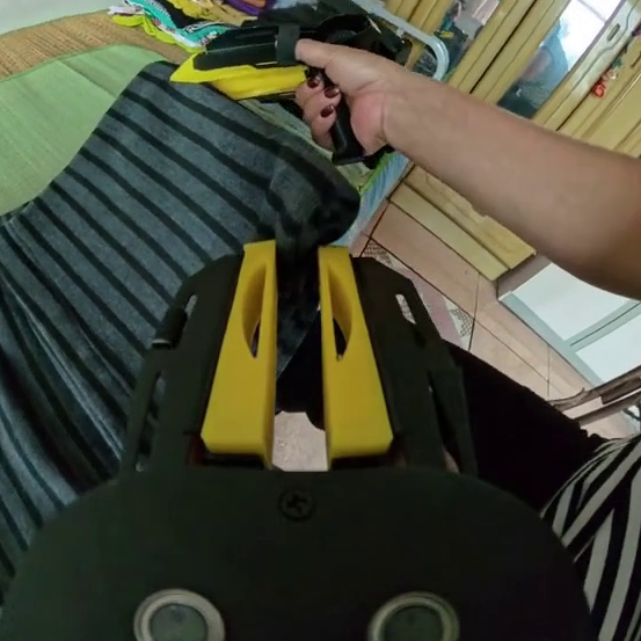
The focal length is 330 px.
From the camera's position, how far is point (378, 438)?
0.230 feet

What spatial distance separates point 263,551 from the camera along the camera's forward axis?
0.047 metres

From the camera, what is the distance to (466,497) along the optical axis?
54mm

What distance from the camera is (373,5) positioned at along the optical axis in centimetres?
81.5

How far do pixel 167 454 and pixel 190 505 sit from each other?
0.051 ft

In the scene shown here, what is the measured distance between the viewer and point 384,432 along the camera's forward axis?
7.1 centimetres

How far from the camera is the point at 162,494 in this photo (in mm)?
52

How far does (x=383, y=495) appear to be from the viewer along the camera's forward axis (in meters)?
0.055

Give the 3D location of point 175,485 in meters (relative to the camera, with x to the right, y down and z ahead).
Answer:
(-0.026, 0.031, 0.053)

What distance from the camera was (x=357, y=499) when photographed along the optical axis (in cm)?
5.5

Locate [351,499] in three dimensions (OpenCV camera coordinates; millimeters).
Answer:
(6, 32, 54)

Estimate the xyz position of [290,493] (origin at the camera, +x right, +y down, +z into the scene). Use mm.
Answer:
(-5, 31, 55)

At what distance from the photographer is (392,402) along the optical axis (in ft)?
0.247
